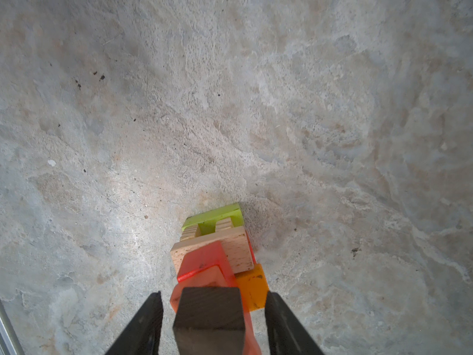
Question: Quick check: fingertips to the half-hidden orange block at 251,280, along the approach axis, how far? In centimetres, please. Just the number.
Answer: 4.6

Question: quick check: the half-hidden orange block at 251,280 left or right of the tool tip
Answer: right

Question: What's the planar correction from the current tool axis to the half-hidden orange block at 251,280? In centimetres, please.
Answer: right: 3.1, then down: 3.8

